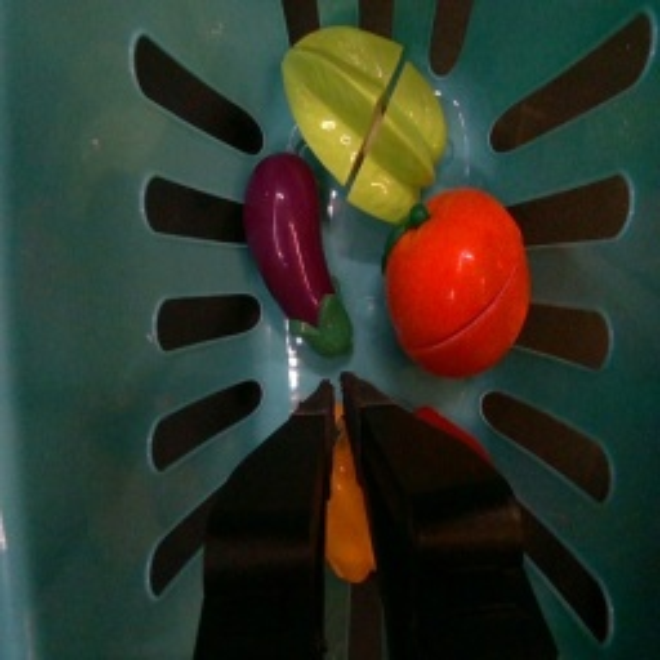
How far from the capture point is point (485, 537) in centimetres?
7.1

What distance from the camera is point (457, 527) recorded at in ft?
0.23

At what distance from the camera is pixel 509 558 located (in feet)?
0.23
